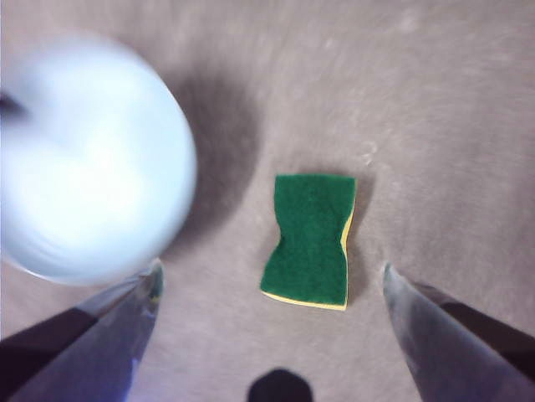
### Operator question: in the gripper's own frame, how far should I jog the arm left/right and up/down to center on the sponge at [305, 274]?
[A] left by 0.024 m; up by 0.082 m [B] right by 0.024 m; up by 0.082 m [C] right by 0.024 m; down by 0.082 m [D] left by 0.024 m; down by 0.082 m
C

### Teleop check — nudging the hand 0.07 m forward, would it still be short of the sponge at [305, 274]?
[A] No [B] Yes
B

